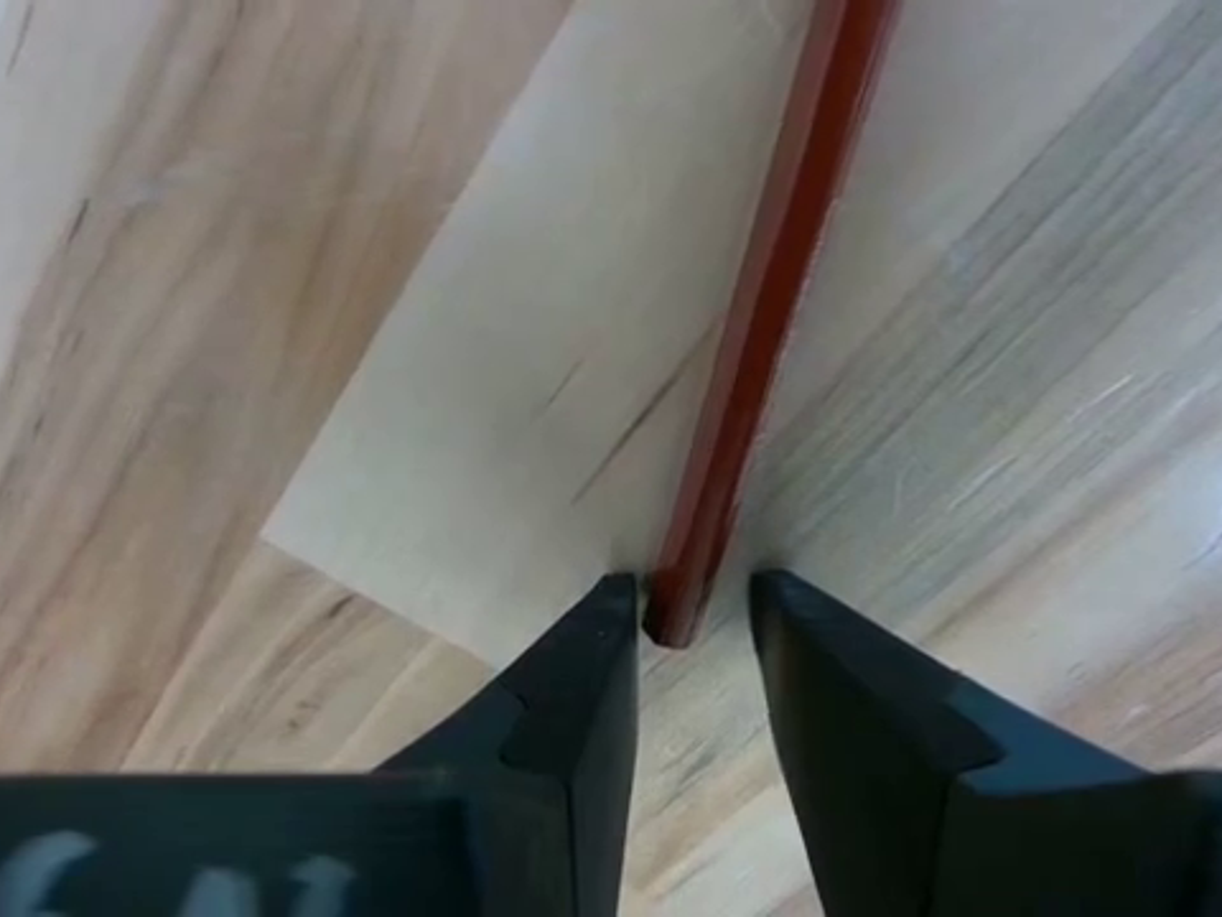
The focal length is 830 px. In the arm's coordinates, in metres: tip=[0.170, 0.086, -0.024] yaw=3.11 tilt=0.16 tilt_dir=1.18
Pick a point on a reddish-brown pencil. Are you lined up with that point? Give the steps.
Reddish-brown pencil: at (777, 284)
Going straight down, the gripper lands at: (695, 611)
Error right in the picture ≈ 0.008 m
Error up in the picture ≈ 0.045 m
Picture right, in the arm's axes = (cos(yaw), sin(yaw)) = (cos(3.11), sin(3.11)) = (-1.000, 0.032)
Picture up, in the arm's axes = (-sin(yaw), cos(yaw)) = (-0.032, -1.000)
Move = error right × picture right + error up × picture up = 0.008 × (-1.000, 0.032) + 0.045 × (-0.032, -1.000) = (-0.009, -0.045) m
New position = tip + move = (0.170, 0.086) + (-0.009, -0.045) = (0.161, 0.041) m
Distance to move = √((-0.009)² + (-0.045)²) = 0.046 m
Lined up (within 0.02 m)? 0.046 ≥ 0.02, so no
